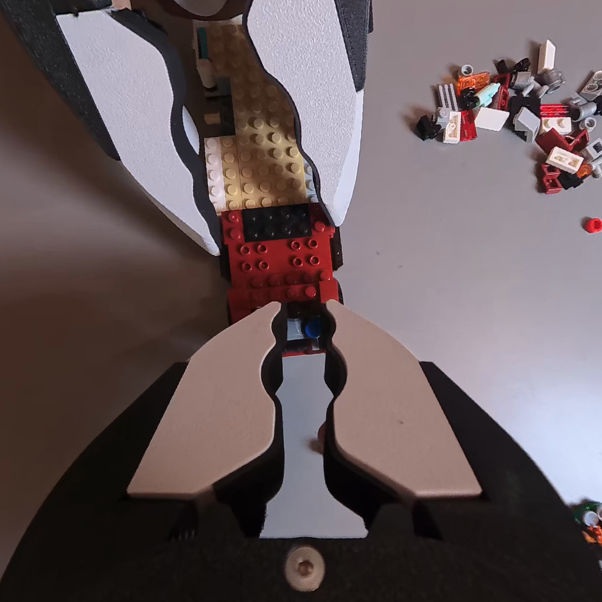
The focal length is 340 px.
What's the camera's distance to the spot at pixel (478, 211), in centimeters? Answer in a sentence.
=> The camera sees the spot at pixel (478, 211) at a depth of 20 cm.
What's the depth of the spot at pixel (397, 354) in this frame, in centimeters? Answer in a sentence.
=> Looking through the camera, the spot at pixel (397, 354) is about 10 cm away.
how far is the spot at pixel (478, 211) from the spot at pixel (526, 58) in real life
Answer in centimeters. Answer in a sentence.
=> distance from the spot at pixel (526, 58) to the spot at pixel (478, 211) is roughly 9 cm
What's the camera's distance to the spot at pixel (421, 201), in centimeters? Answer in a sentence.
=> The spot at pixel (421, 201) has a depth from the camera of 20 cm.
quick q: the spot at pixel (493, 282) under 12 cm from the cam?
=> No.
camera to the spot at pixel (526, 58) distance pls
Answer in centimeters. Answer in a sentence.
=> The estimated depth of the spot at pixel (526, 58) from the camera is 20 cm.
What's the depth of the spot at pixel (318, 375) in this frame, in centimeters? Answer in a sentence.
=> Along the camera's viewing axis, the spot at pixel (318, 375) is 18 cm out.
I want to know how far the spot at pixel (387, 171) is from the camera. Answer in centimeters. Answer in a sentence.
=> Relative to the camera, the spot at pixel (387, 171) sits at a depth of 20 cm.
